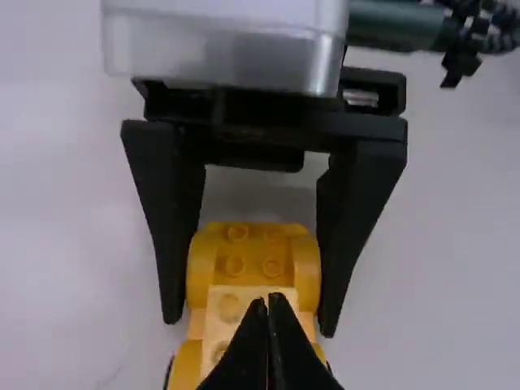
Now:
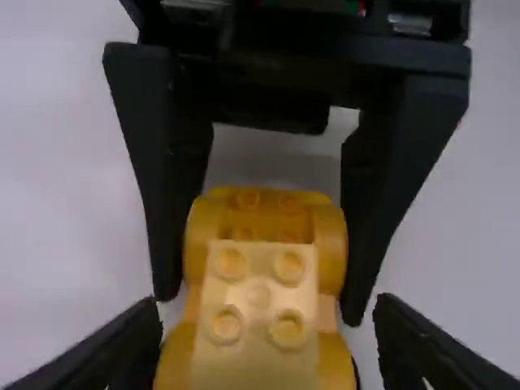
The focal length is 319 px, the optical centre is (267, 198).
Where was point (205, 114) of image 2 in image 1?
[199, 161]
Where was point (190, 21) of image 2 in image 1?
[189, 94]
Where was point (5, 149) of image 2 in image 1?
[21, 189]
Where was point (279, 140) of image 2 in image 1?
[263, 174]
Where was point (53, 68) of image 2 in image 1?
[60, 112]
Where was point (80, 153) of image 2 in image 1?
[88, 191]
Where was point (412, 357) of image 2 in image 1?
on the gripper
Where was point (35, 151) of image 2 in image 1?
[47, 190]
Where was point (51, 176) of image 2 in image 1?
[63, 212]
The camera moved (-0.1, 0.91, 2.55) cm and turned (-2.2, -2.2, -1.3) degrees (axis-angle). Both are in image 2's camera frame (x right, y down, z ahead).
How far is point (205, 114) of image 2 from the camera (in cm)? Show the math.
Match in image 1: (199, 161)
Lens distortion: small
Corrected for the turn = (199, 161) rotated by (2.2, 2.2, 1.3) degrees = (212, 147)
Parallax in y = 147 - 114 = 33 px
Pixels from centre = 147 - 198 = -51 px
Depth = (focal length * move down - pixels from centre * move ahead) / parallax = (319 * 0.91 - (-51) * 2.55) / 33 = (290.29 - (-130.05)) / 33 = 420.34 / 33 = 12.7 cm
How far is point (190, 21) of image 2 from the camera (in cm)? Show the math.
Match in image 1: (189, 94)
Lens distortion: small
Corrected for the turn = (189, 94) rotated by (2.2, 2.2, 1.3) degrees = (203, 80)
Parallax in y = 80 - 21 = 59 px
Pixels from centre = 80 - 198 = -118 px
Depth = (focal length * move down - pixels from centre * move ahead) / parallax = (319 * 0.91 - (-118) * 2.55) / 59 = (290.29 - (-300.9)) / 59 = 591.19 / 59 = 10.0 cm
